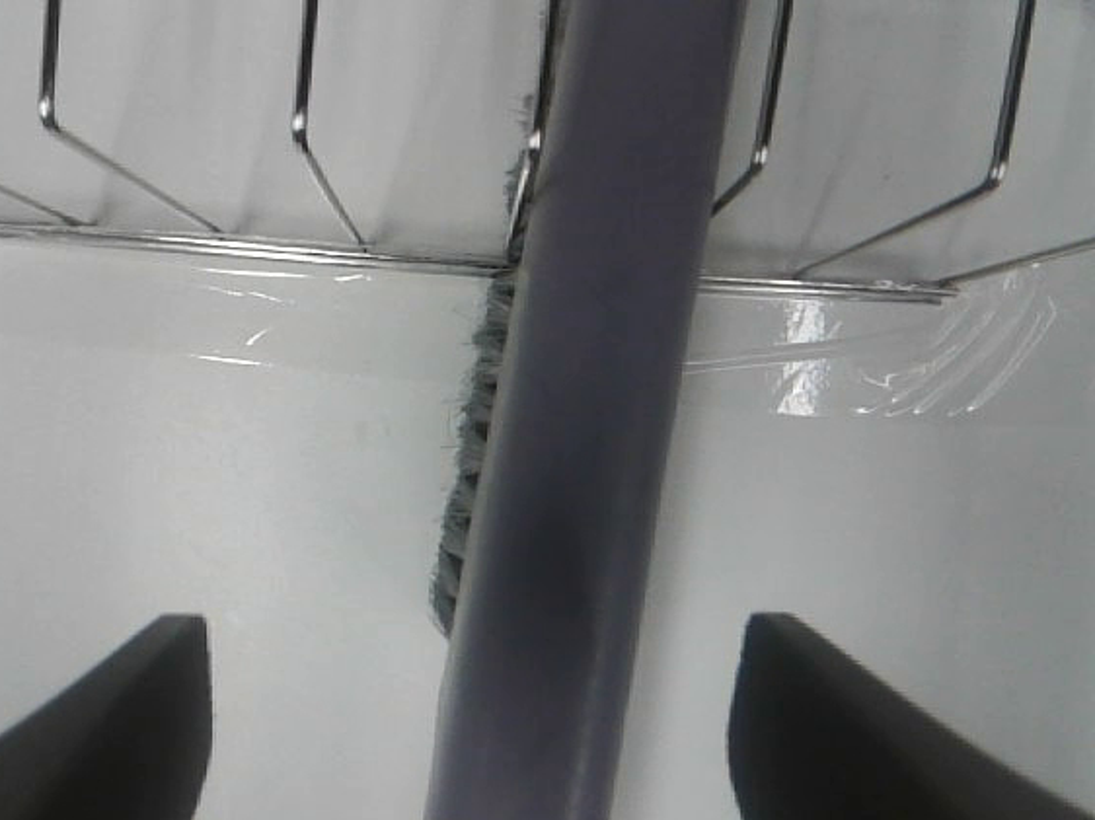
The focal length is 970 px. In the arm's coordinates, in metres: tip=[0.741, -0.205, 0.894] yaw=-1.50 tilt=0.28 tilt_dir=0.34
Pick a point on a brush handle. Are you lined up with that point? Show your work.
Brush handle: at (638, 76)
Where the gripper would land: (498, 494)
Offset right in the image ≈ 0.024 m
Offset up in the image ≈ 0.087 m
Image right, in the arm's axes = (cos(yaw), sin(yaw)) = (cos(-1.50), sin(-1.50)) = (0.071, -0.997)
Image up, in the arm's axes = (-sin(yaw), cos(yaw)) = (0.997, 0.071)
Move = offset right × image right + offset up × image up = 0.024 × (0.071, -0.997) + 0.087 × (0.997, 0.071) = (0.088, -0.018) m
Target = tip + move = (0.741, -0.205) + (0.088, -0.018) = (0.829, -0.223) m
Length of the move = √(0.088² + (-0.018)²) = 0.090 m
Lined up (within 0.02 m)? 0.090 ≥ 0.02, so no
